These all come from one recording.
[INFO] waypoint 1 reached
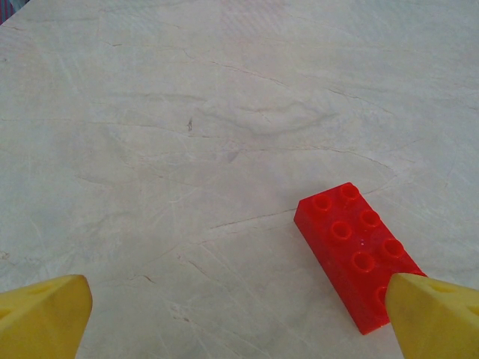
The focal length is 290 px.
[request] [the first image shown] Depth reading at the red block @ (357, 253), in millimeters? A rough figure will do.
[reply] Depth: 127 mm.
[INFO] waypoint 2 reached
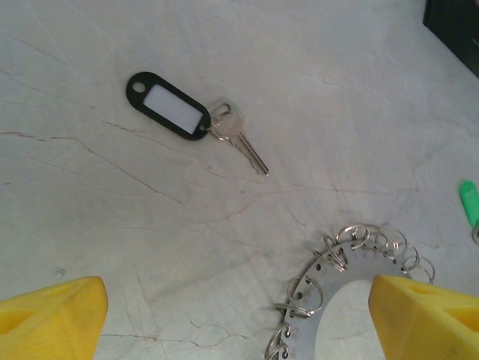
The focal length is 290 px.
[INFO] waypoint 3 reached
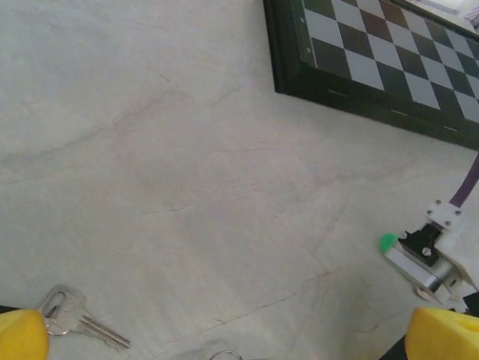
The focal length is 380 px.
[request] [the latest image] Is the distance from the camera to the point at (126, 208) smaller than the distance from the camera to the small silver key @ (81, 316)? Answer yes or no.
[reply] no
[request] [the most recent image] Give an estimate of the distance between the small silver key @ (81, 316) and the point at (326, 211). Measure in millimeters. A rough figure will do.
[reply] Approximately 204 mm.
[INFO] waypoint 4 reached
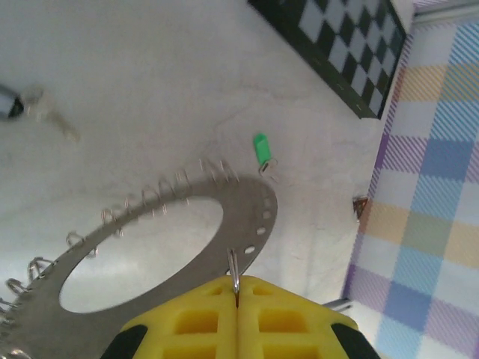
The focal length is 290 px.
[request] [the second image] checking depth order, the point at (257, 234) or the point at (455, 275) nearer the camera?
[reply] Should be the point at (257, 234).
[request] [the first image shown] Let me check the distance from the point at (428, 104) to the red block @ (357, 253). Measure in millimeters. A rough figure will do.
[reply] Around 158 mm.
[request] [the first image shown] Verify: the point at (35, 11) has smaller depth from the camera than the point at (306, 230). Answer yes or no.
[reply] no
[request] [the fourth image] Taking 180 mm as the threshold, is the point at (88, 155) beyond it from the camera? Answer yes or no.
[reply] yes
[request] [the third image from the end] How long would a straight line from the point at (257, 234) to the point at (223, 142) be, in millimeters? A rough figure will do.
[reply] 58 mm
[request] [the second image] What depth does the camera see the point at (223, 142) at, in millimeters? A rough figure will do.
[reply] The camera is 173 mm from the point at (223, 142).
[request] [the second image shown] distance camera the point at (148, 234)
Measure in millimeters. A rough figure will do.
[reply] I'd say 147 mm.
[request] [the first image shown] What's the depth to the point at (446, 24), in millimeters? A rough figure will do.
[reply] Somewhere near 292 mm.
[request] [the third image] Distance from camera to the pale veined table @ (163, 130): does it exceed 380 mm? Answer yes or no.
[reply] no
